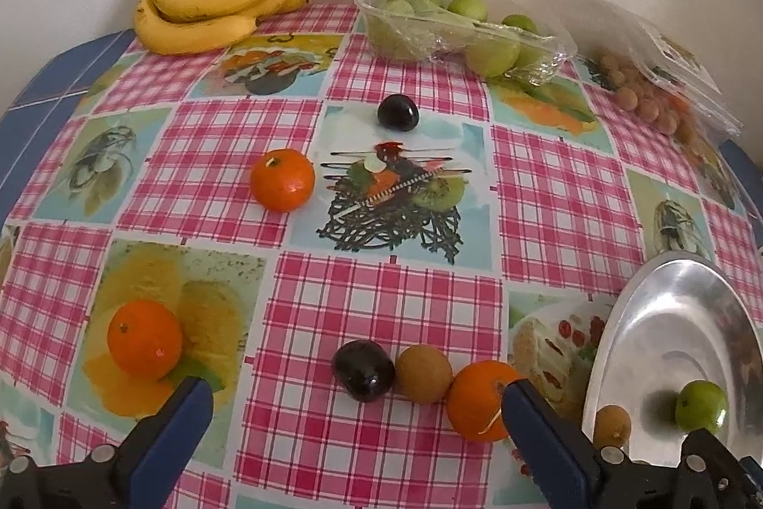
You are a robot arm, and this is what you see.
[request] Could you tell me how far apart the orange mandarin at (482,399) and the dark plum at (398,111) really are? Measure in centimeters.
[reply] About 17.7 cm.
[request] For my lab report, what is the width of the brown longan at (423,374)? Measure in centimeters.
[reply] My estimate is 2.6 cm.
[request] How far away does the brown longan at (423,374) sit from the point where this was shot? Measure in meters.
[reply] Depth: 0.143 m.
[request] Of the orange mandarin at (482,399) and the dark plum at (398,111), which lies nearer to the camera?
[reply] The orange mandarin, I think.
